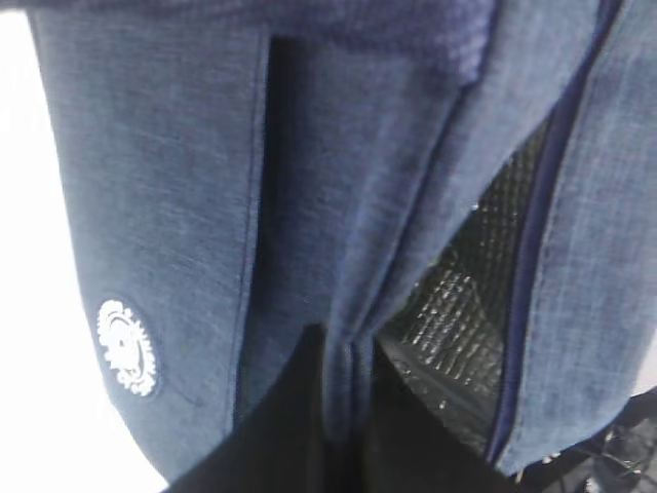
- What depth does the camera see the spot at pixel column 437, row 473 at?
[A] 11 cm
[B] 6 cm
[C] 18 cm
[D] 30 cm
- B
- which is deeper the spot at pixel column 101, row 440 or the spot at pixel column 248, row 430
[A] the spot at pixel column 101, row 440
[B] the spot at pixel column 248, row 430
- A
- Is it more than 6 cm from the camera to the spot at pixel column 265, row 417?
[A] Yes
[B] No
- A
